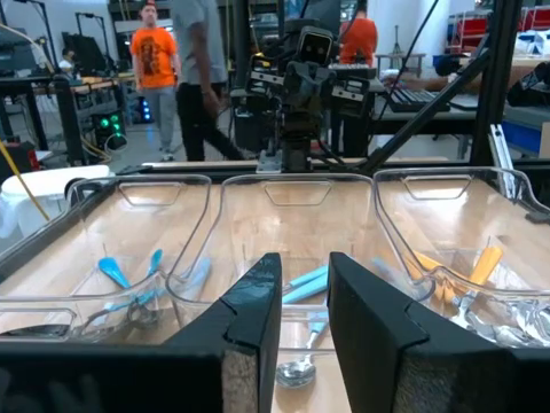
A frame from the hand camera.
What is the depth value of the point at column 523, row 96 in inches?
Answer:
34.1
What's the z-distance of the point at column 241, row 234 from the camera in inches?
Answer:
21.1
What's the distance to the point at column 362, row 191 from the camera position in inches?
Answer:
26.9
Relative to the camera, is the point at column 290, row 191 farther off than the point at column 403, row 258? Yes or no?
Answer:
yes
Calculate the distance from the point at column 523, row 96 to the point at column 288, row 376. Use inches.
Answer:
35.2
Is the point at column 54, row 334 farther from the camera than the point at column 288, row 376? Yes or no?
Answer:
yes
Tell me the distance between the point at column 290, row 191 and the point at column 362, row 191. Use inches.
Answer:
5.2
